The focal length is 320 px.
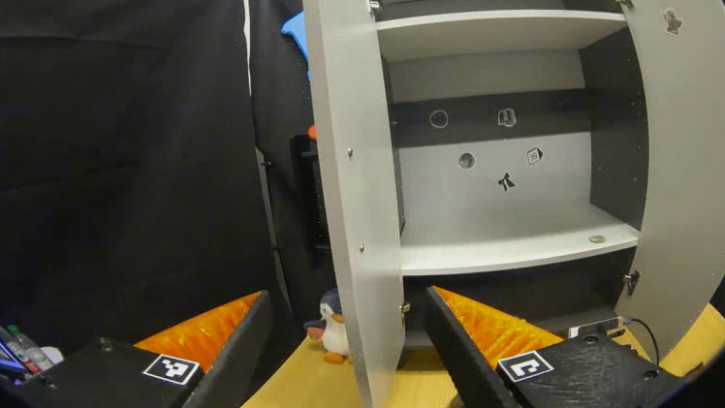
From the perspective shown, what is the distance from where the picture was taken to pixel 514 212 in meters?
0.78

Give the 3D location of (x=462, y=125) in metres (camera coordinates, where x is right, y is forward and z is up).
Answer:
(0.262, 0.746, 0.222)

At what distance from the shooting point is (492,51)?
65.1 cm

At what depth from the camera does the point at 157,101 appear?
2.443ft

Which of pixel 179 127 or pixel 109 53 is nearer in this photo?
pixel 109 53

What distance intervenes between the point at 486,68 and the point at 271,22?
92.3 centimetres

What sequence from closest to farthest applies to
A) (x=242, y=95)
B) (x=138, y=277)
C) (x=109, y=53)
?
(x=109, y=53) < (x=138, y=277) < (x=242, y=95)

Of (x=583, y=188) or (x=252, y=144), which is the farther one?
(x=252, y=144)

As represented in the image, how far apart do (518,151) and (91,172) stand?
114.0 cm

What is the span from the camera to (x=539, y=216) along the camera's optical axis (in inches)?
27.33

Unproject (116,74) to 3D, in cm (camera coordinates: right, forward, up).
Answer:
(-68.8, 58.6, 37.8)

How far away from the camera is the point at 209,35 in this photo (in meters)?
0.86

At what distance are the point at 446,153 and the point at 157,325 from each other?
1.08 meters

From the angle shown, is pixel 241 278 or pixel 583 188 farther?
pixel 241 278

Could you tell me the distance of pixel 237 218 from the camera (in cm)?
113.1

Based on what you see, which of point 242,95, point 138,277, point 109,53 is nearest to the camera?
point 109,53

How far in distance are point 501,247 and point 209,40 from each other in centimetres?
115.8

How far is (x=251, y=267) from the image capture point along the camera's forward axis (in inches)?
47.74

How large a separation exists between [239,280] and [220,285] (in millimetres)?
103

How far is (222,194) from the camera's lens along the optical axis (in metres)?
1.05

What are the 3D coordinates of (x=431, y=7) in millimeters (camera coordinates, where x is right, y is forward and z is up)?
(191, 638, 569)

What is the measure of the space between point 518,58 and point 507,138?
24.6cm

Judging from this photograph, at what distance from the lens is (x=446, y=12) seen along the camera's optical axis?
0.63m
